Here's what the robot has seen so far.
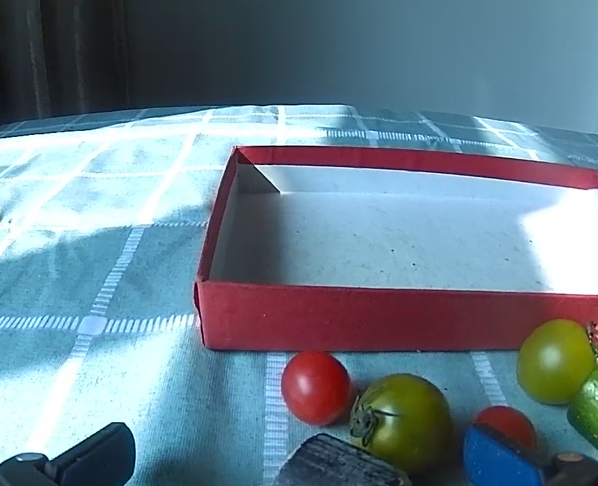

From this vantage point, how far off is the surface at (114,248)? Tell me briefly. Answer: The depth is 28.6 cm.
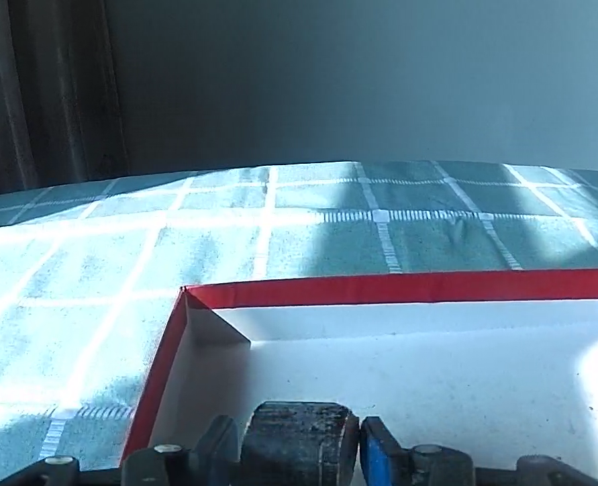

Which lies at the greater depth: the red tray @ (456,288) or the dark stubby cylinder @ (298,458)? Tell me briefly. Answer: That's the red tray.
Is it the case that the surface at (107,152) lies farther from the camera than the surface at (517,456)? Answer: yes
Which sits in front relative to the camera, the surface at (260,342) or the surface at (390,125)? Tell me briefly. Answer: The surface at (260,342), I think.
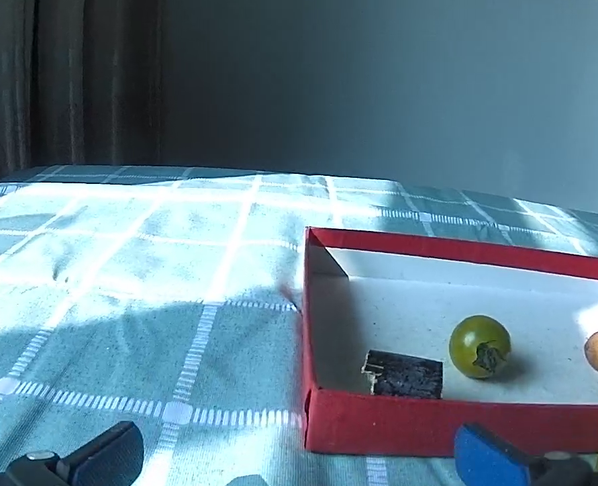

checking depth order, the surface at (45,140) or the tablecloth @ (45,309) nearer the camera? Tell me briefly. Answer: The tablecloth @ (45,309) sits closer.
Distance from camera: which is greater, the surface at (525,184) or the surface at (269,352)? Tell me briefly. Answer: The farther one is the surface at (525,184).
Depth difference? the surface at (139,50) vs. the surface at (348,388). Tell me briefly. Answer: 95.7 cm farther.
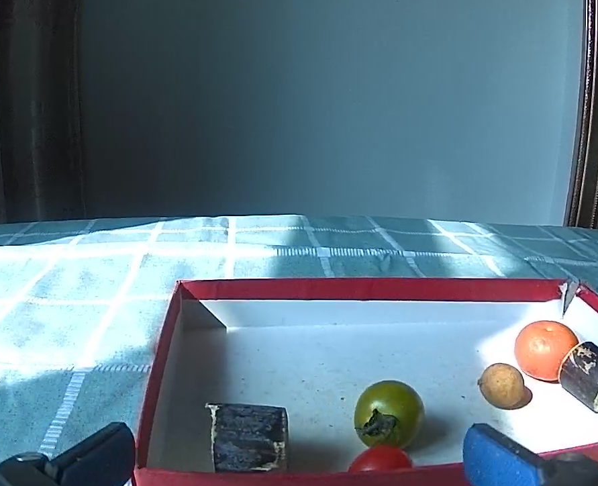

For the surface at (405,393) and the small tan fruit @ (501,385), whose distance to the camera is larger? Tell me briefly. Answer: The small tan fruit @ (501,385), it's more distant.
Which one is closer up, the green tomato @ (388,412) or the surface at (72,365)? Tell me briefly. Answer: The green tomato @ (388,412) is the nearer one.
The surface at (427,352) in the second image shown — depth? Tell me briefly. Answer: Looks like 24.6 cm.
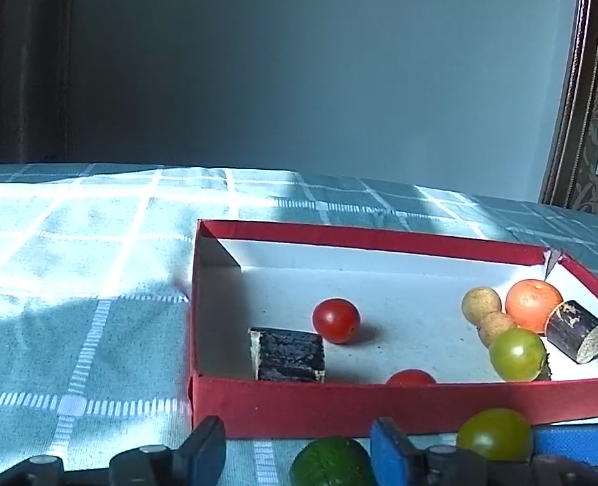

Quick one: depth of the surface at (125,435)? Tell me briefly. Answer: Maybe 19.3 cm.
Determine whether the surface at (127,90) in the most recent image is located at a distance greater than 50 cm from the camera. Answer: yes
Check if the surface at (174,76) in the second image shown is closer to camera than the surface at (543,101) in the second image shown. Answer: no
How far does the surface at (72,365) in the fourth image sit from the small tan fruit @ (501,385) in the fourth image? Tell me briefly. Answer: 25.5 cm or so.
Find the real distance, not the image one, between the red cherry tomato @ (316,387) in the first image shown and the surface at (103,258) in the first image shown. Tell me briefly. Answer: I'd say 16.6 cm.
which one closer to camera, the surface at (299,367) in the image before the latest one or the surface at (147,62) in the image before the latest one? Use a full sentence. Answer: It's the surface at (299,367) in the image before the latest one.
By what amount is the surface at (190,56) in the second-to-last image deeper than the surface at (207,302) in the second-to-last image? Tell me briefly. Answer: Looks like 80.5 cm.
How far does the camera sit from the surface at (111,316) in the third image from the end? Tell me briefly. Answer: Estimated at 28.0 cm.
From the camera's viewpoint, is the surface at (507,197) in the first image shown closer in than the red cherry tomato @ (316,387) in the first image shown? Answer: no
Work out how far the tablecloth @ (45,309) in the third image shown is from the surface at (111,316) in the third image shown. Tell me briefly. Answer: I'd say 4.5 cm.
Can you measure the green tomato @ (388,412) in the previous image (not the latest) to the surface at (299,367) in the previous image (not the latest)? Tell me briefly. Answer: That's roughly 9.0 cm.
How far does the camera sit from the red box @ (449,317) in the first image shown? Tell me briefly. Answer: Roughly 19.7 cm from the viewpoint.
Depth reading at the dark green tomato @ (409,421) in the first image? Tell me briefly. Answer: Approximately 14.3 cm.
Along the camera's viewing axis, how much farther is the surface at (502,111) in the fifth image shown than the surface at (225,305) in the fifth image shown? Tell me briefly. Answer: Close to 79.9 cm.
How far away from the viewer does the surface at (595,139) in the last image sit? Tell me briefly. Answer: Close to 100.7 cm.
